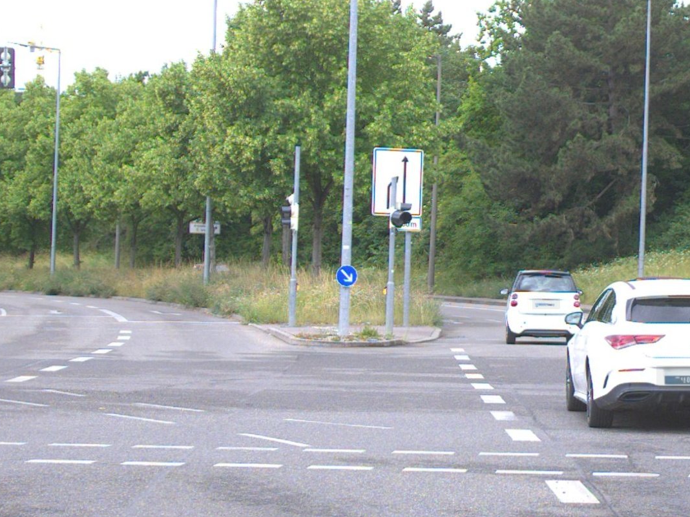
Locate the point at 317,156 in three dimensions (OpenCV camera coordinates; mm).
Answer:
(-640, -2398, 52356)

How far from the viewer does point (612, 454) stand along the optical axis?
18.0 m

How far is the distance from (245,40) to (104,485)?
58.1 m

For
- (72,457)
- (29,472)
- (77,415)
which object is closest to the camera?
(29,472)

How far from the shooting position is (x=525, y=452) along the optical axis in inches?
714

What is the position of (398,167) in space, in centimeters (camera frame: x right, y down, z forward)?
(128, -218, 5333)

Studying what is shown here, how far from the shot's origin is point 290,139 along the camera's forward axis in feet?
201

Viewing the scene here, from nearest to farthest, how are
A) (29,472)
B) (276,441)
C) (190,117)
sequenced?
(29,472) → (276,441) → (190,117)

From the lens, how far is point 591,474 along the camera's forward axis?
16244mm

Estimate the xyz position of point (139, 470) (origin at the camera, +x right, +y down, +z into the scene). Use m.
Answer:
(-1.48, 1.52, 16.02)

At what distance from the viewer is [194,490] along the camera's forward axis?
14409mm

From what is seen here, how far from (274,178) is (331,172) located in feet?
6.45

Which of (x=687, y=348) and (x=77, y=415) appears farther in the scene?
(x=77, y=415)

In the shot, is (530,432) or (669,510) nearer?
(669,510)

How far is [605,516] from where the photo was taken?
527 inches

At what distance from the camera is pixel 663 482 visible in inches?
613

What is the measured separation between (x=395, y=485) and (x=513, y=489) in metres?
0.84

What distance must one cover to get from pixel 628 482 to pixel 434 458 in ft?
7.81

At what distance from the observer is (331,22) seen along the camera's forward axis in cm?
6188

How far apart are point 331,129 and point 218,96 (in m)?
10.0

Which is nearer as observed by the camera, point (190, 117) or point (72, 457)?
point (72, 457)

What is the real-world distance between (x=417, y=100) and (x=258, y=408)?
39.5 metres

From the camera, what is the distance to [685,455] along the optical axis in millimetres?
18040
